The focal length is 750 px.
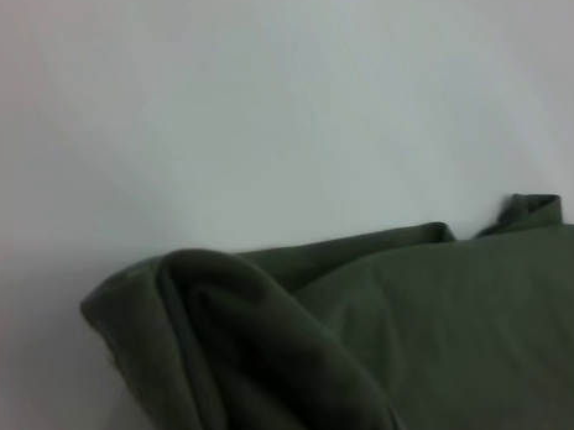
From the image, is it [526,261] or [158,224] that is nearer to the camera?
[158,224]

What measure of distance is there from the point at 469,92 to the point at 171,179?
30.4 cm

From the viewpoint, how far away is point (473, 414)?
1.182 ft

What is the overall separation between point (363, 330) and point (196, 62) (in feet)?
0.520

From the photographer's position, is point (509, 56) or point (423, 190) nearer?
point (423, 190)

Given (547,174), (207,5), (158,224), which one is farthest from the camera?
(547,174)

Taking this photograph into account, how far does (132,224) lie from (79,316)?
51mm

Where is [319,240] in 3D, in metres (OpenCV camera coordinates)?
(0.016, 0.013, 0.377)

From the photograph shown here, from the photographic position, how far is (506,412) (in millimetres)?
377

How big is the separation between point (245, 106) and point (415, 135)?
0.139m

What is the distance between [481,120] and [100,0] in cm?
30.1

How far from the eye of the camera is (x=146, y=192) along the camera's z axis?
1.050 ft

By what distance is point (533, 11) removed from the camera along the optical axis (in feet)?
2.395

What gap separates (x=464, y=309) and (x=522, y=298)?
0.188 feet

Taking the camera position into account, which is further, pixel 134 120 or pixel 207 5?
pixel 207 5

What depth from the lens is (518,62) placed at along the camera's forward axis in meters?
0.649

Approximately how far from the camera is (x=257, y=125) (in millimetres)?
389

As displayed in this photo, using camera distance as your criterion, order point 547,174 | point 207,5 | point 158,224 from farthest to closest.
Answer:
point 547,174
point 207,5
point 158,224

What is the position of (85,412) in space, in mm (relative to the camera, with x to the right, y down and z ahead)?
(-69, 68, 255)

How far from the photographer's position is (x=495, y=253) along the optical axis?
0.437m

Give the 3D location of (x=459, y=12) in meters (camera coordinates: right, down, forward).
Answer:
(0.138, -0.162, 0.621)

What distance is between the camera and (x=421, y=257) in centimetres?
39.0

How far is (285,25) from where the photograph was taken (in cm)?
45.0
